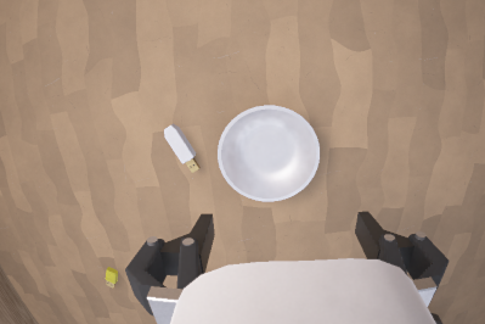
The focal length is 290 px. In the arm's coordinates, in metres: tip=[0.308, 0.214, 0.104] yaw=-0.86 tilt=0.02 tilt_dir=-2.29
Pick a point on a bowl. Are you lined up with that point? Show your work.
Bowl: at (269, 154)
Spot straight below the gripper: (275, 143)
Offset right in the image ≈ -0.006 m
Offset up in the image ≈ -0.010 m
Image right, in the arm's axes = (cos(yaw), sin(yaw)) = (cos(-0.86), sin(-0.86)) = (0.652, -0.758)
Image up, in the arm's axes = (-sin(yaw), cos(yaw)) = (0.758, 0.652)
Move = offset right * image right + offset up * image up = -0.006 * (0.652, -0.758) + (-0.010) * (0.758, 0.652) = (-0.011, -0.002) m
Goal = tip + move = (0.308, 0.214) + (-0.011, -0.002) = (0.297, 0.212) m
Length of the move = sqrt((-0.011)^2 + (-0.002)^2) = 0.011 m
Lined up (within 0.02 m)? 0.011 < 0.02, so yes
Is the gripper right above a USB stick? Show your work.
USB stick: at (111, 277)
Spot straight below the gripper: (275, 143)
Offset right in the image ≈ -0.205 m
Offset up in the image ≈ -0.169 m
Image right, in the arm's axes = (cos(yaw), sin(yaw)) = (cos(-0.86), sin(-0.86)) = (0.652, -0.758)
Image up, in the arm's axes = (-sin(yaw), cos(yaw)) = (0.758, 0.652)
Move = offset right * image right + offset up * image up = -0.205 * (0.652, -0.758) + (-0.169) * (0.758, 0.652) = (-0.262, 0.045) m
Goal = tip + move = (0.308, 0.214) + (-0.262, 0.045) = (0.046, 0.259) m
Length of the move = sqrt((-0.262)^2 + 0.045^2) = 0.266 m
Lined up (within 0.02 m)? 0.266 >= 0.02, so no
